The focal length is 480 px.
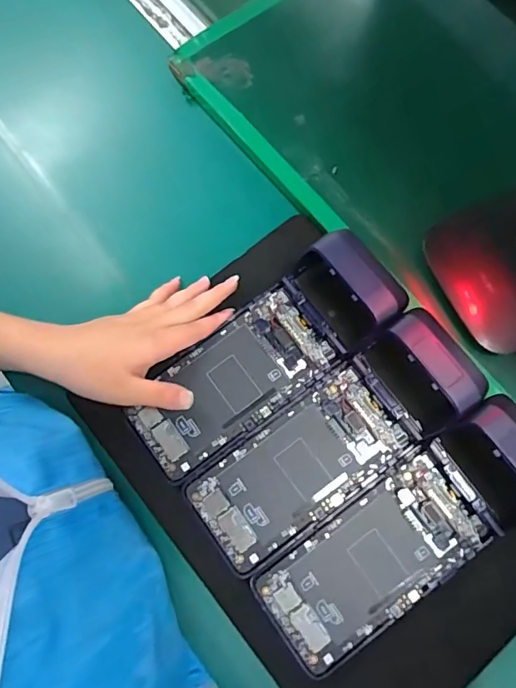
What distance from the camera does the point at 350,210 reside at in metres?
0.413

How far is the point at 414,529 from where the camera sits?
34.0 cm

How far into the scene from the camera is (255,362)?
374 mm

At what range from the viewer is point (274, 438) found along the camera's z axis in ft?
1.183

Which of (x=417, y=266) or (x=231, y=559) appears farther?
(x=417, y=266)

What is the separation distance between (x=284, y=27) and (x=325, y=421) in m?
0.376

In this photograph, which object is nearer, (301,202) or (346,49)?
(301,202)

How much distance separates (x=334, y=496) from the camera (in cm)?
35.1

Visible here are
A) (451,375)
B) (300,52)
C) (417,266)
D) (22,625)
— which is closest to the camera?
(22,625)

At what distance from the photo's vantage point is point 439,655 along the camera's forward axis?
33.8cm

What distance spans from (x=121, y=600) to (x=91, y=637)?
28mm

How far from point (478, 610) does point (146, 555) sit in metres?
0.236

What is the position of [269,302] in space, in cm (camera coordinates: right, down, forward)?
(0.9, -3.3, 38.3)

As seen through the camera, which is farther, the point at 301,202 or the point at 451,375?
the point at 301,202

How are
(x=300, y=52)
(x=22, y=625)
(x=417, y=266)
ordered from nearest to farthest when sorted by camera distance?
(x=22, y=625) → (x=417, y=266) → (x=300, y=52)

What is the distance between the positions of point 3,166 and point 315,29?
0.388 meters

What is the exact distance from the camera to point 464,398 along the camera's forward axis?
331mm

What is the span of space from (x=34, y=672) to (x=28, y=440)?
0.117 meters

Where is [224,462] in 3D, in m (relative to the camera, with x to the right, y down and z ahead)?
(-0.025, 0.087, 0.357)

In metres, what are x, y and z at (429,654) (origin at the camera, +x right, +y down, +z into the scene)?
(0.120, 0.217, 0.338)

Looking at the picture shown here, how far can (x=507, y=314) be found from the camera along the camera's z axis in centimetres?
37.9

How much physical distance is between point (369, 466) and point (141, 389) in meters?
0.174

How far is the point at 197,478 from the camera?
355 mm
